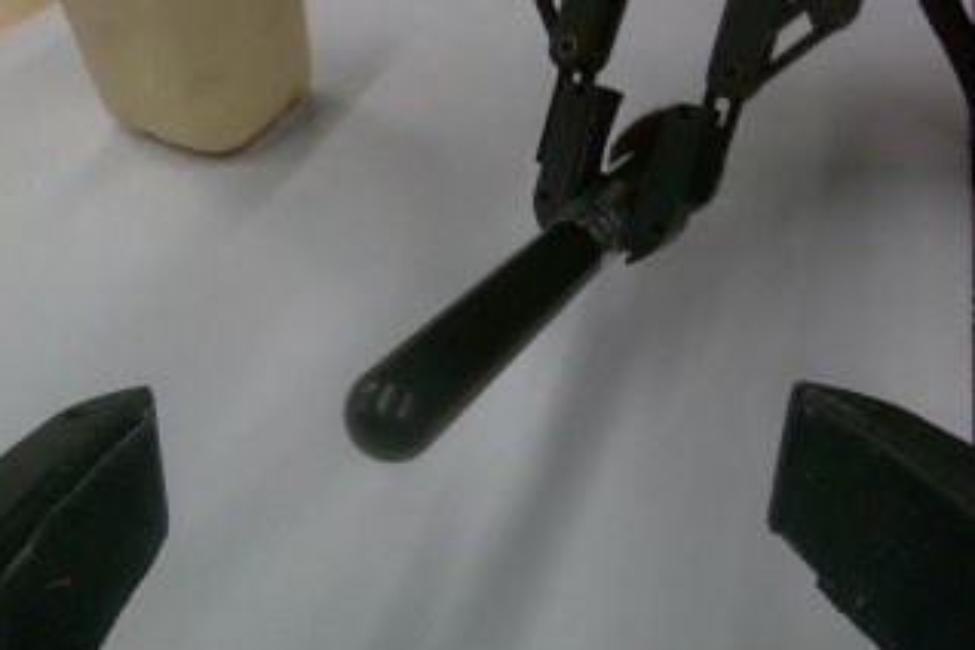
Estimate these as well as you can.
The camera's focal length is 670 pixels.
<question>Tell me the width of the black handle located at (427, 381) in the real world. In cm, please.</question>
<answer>Roughly 1.5 cm</answer>
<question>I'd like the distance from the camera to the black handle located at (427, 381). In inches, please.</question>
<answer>Roughly 4.4 in</answer>
